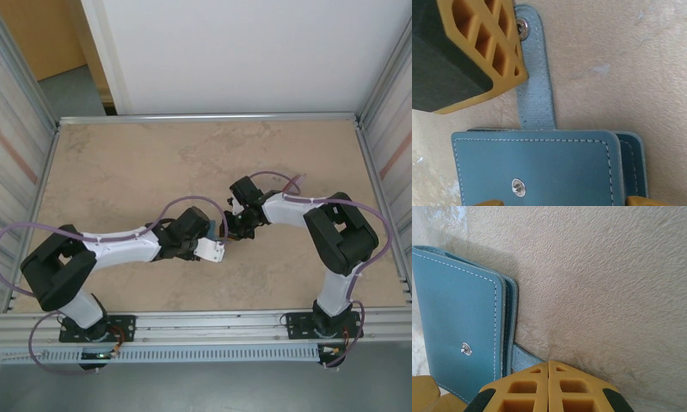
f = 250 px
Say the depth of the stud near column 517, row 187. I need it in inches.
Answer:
4.5 inches.
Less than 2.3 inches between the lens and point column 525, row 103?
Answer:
No.
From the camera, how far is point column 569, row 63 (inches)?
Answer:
4.4 inches.
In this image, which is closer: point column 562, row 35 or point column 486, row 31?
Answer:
Point column 486, row 31.
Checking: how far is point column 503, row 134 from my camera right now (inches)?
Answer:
4.7 inches.
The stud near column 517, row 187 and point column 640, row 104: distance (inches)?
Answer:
2.6 inches.
